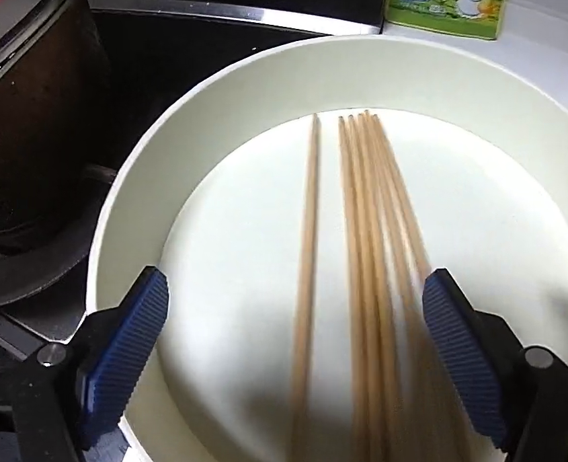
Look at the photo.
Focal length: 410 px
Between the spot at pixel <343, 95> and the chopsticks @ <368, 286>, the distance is 133 millimetres.
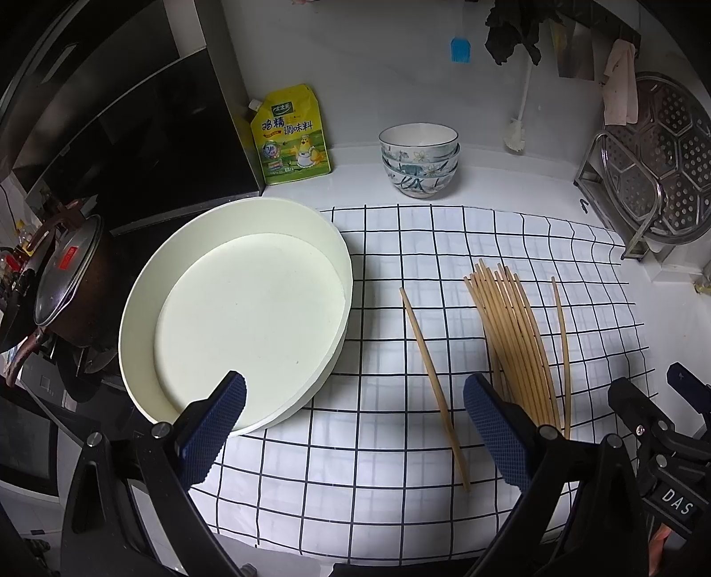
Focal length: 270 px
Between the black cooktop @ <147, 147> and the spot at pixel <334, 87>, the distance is 355 millimetres.
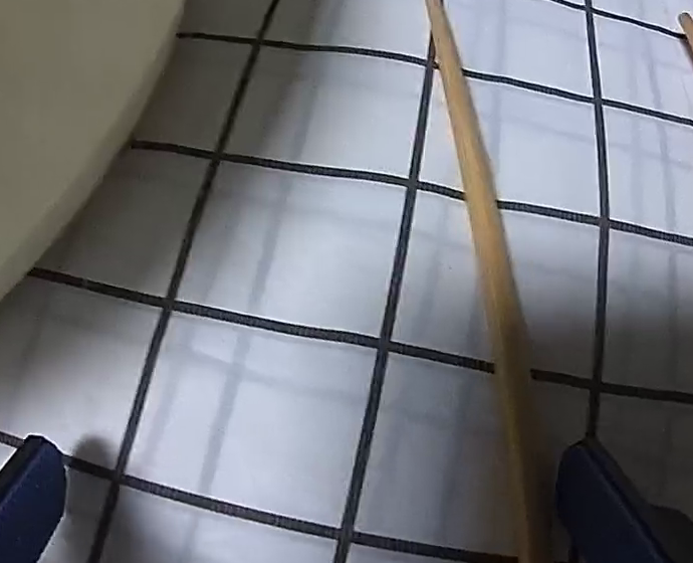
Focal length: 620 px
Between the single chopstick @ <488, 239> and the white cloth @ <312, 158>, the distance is 45 millimetres.
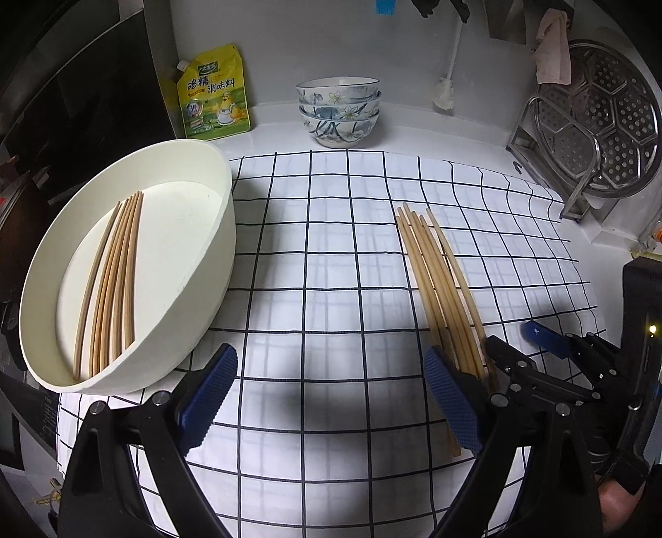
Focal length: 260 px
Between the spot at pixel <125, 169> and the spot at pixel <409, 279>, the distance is 373 millimetres.
